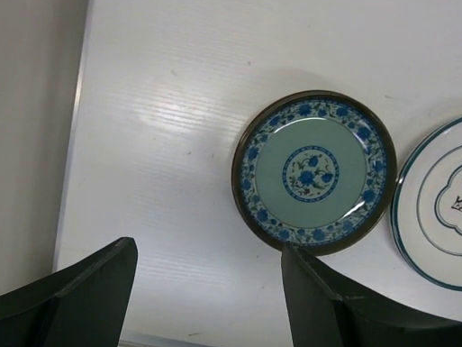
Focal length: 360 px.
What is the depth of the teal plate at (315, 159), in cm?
33.6
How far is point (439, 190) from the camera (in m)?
0.351
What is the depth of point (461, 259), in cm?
36.3
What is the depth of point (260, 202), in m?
0.334
